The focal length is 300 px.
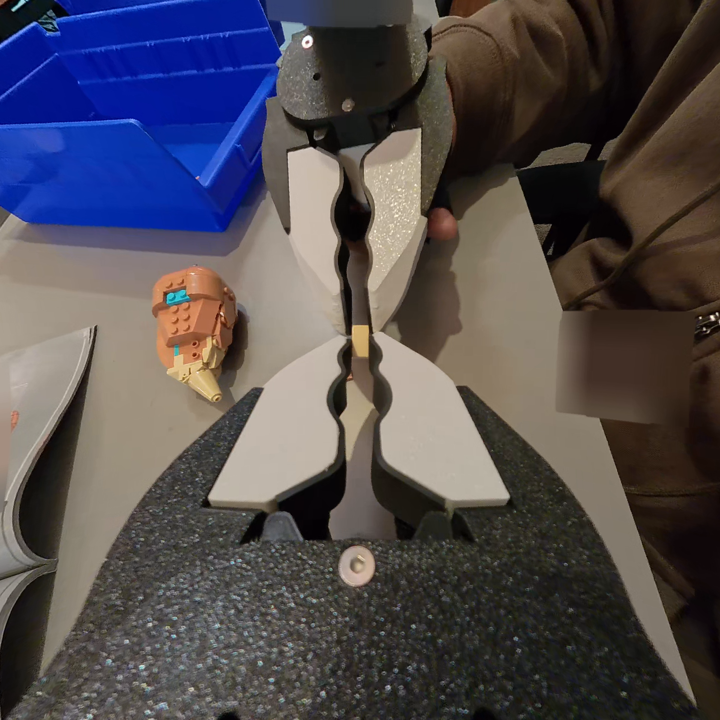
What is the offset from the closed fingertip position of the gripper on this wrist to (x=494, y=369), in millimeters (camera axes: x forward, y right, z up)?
(51, 87, -16)

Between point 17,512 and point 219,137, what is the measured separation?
403 mm

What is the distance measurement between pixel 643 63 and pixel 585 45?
0.056 metres

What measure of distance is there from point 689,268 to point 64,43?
63.2 centimetres

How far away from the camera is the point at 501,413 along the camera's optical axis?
0.598 ft

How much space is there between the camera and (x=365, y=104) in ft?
0.451

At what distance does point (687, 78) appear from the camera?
0.644 ft

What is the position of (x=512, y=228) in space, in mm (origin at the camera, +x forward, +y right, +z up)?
(244, 123, 106)

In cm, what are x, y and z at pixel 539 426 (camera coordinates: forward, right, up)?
(17.6, 10.5, -3.9)

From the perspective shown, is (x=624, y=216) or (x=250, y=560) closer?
(x=250, y=560)

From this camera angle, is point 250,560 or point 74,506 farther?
point 74,506

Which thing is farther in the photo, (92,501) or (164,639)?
(92,501)

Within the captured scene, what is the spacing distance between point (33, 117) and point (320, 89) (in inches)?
16.96

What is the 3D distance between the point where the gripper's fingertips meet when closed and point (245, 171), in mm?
243

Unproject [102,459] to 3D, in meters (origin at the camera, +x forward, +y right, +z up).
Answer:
(0.206, -0.176, -0.068)

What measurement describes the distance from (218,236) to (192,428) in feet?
0.622

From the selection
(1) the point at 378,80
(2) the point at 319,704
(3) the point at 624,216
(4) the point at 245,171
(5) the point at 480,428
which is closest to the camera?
(2) the point at 319,704

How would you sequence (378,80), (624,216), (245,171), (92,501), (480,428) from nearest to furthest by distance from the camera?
(480,428), (378,80), (92,501), (624,216), (245,171)

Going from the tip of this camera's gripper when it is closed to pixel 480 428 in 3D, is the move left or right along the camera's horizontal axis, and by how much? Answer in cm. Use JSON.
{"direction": "right", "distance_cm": 3.3}

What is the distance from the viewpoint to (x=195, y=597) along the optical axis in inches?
1.82

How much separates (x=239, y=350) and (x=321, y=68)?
174mm

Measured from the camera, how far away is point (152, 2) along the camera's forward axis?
17.60 inches

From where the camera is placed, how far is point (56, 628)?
6.52 inches

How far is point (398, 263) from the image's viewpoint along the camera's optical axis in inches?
5.31

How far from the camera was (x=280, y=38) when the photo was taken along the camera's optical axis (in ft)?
1.459

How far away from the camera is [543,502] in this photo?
63mm

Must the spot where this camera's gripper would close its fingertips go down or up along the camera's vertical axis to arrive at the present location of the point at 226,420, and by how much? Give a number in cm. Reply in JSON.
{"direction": "down", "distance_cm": 2.6}
